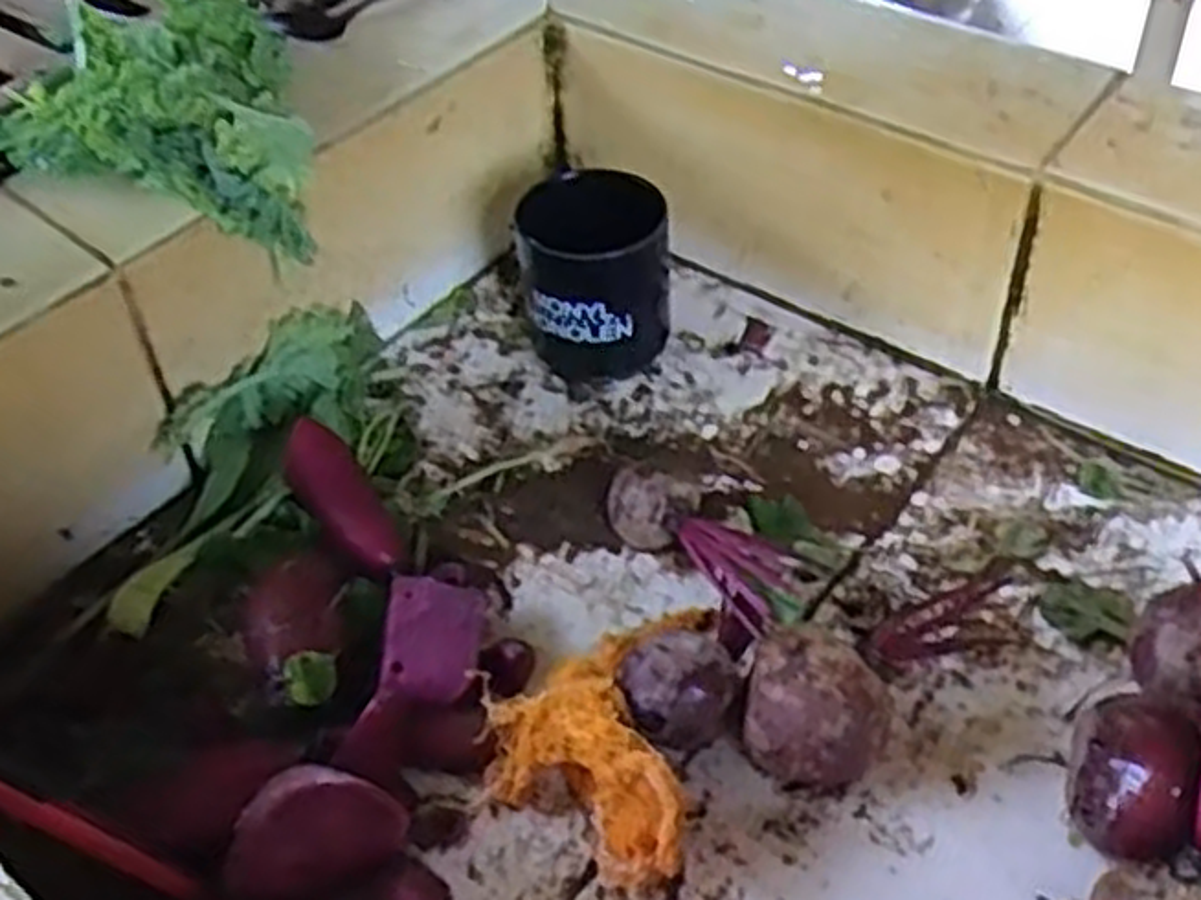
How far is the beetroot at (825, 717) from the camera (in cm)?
51.5
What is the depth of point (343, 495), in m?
0.60
